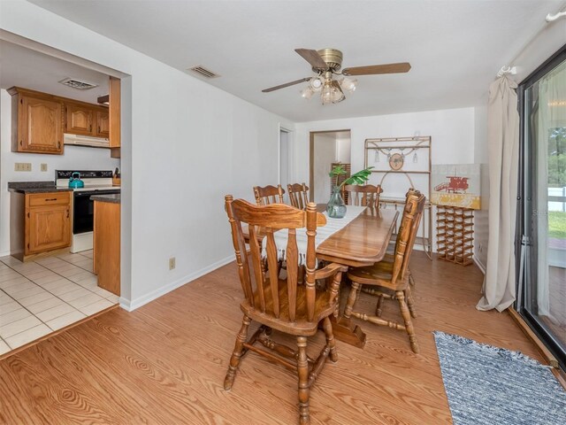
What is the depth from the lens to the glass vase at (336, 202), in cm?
259.0
